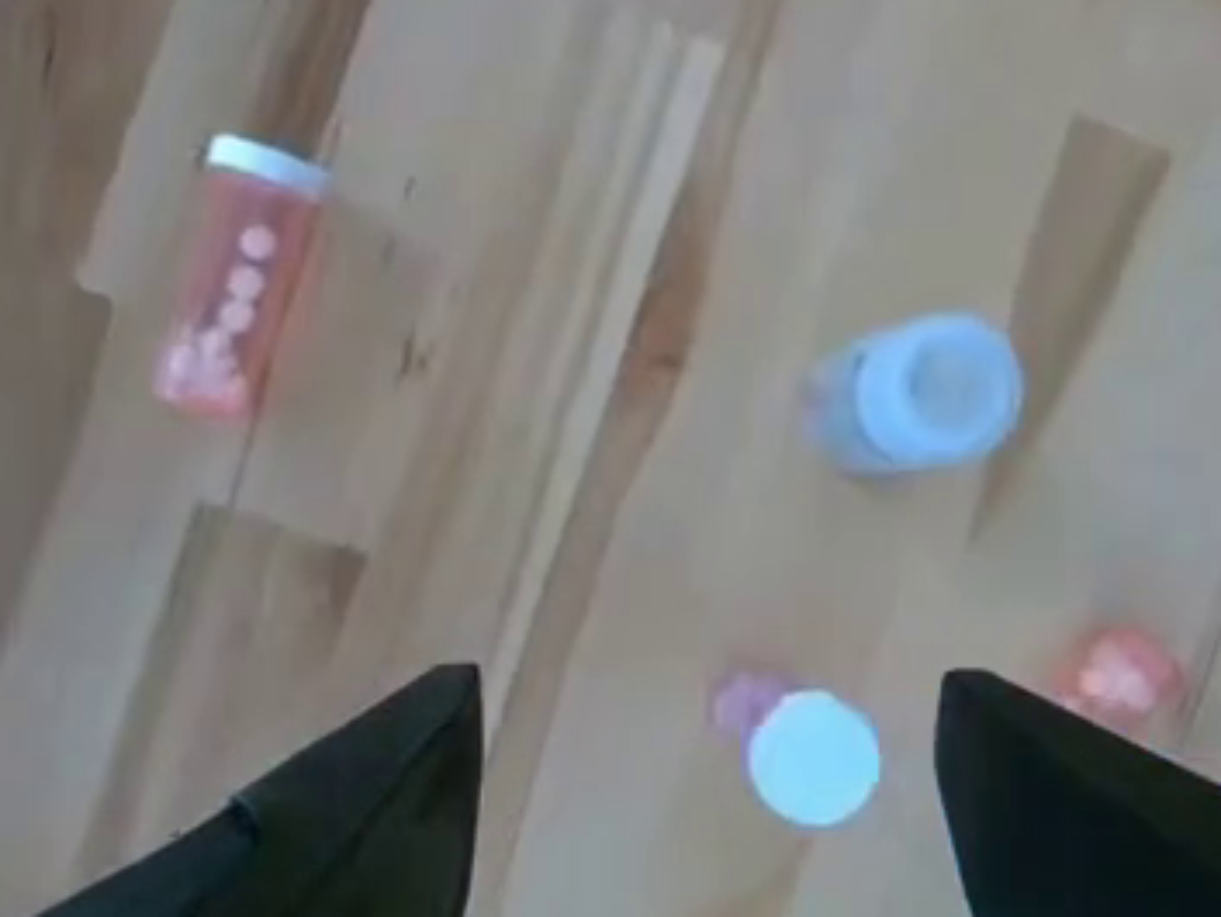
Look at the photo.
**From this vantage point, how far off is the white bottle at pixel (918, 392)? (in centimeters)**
23.3

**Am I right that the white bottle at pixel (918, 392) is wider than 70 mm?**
no

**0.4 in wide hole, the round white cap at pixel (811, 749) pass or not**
no

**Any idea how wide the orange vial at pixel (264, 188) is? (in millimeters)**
27

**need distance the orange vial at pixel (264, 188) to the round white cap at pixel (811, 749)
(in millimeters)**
178

